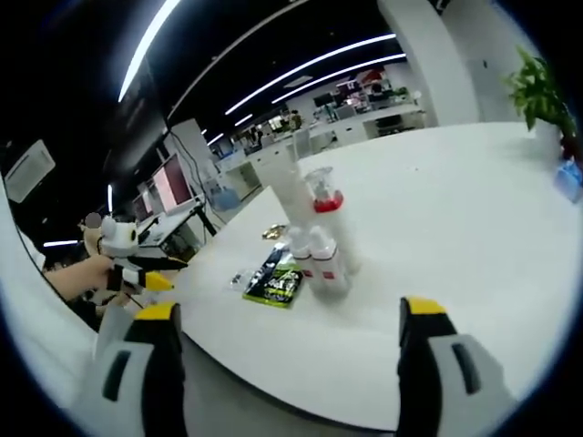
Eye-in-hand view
Measured from the camera, the point at (x=177, y=112) is 350 cm away.
The 3D distance between the point at (x=174, y=193) and the point at (x=152, y=230) comes to 24 cm.
The point at (x=280, y=254) is at a depth of 42 cm.
The depth of the point at (x=382, y=275) is 25 cm.
Between the point at (x=271, y=124) and the point at (x=152, y=230), the lens is nearest to the point at (x=152, y=230).
As far as I can tell, the point at (x=412, y=262) is 24 cm from the camera.
Relative to the camera, the point at (x=174, y=193) sits at a depth of 75 cm.
